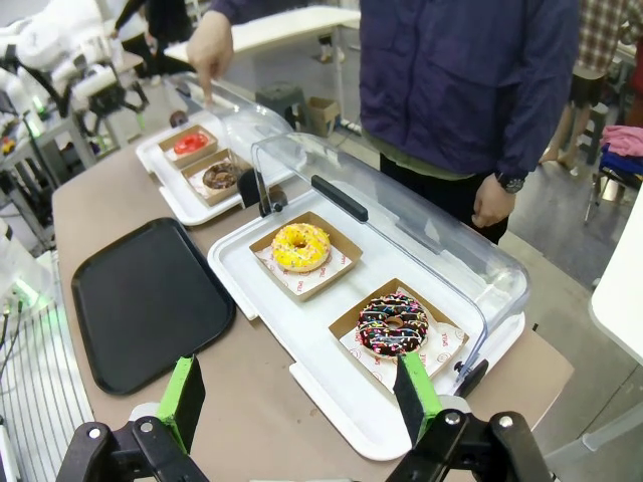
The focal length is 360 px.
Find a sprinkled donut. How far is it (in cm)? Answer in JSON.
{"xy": [394, 321], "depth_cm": 45.9}
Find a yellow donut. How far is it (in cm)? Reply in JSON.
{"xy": [302, 245], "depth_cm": 58.7}
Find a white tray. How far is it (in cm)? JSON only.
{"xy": [358, 406], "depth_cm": 42.0}
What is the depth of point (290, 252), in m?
0.565
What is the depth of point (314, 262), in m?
0.560
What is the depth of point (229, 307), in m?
0.544
